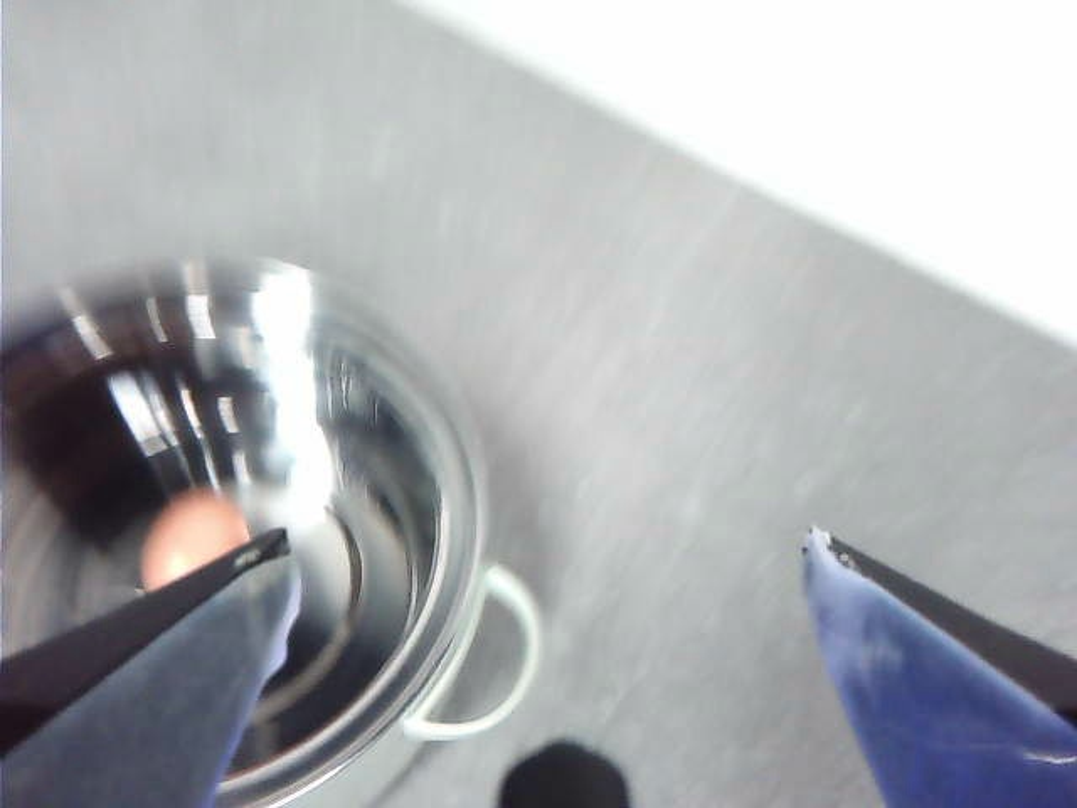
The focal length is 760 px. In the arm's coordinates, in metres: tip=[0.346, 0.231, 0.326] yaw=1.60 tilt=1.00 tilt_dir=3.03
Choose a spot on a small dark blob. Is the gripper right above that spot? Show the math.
Small dark blob: at (562, 776)
Where the gripper would land: (407, 805)
Error right in the picture ~ 0.079 m
Error up in the picture ~ 0.016 m
Picture right, in the arm's axes = (cos(yaw), sin(yaw)) = (cos(1.60), sin(1.60)) = (-0.029, 1.000)
Picture up, in the arm's axes = (-sin(yaw), cos(yaw)) = (-1.000, -0.029)
Move = error right * picture right + error up * picture up = 0.079 * (-0.029, 1.000) + 0.016 * (-1.000, -0.029) = (-0.018, 0.079) m
Target = tip + move = (0.346, 0.231) + (-0.018, 0.079) = (0.328, 0.310) m
Distance to move = sqrt((-0.018)**2 + 0.079**2) = 0.081 m
Lined up (within 0.02 m)? 0.081 >= 0.02, so no
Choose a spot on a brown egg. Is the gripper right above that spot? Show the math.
Brown egg: at (189, 536)
Where the gripper would land: (407, 805)
Error right in the picture ~ -0.116 m
Error up in the picture ~ 0.093 m
Picture right, in the arm's axes = (cos(yaw), sin(yaw)) = (cos(1.60), sin(1.60)) = (-0.029, 1.000)
Picture up, in the arm's axes = (-sin(yaw), cos(yaw)) = (-1.000, -0.029)
Move = error right * picture right + error up * picture up = -0.116 * (-0.029, 1.000) + 0.093 * (-1.000, -0.029) = (-0.090, -0.119) m
Target = tip + move = (0.346, 0.231) + (-0.090, -0.119) = (0.256, 0.112) m
Distance to move = sqrt((-0.090)**2 + (-0.119)**2) = 0.149 m
Lined up (within 0.02 m)? 0.149 >= 0.02, so no
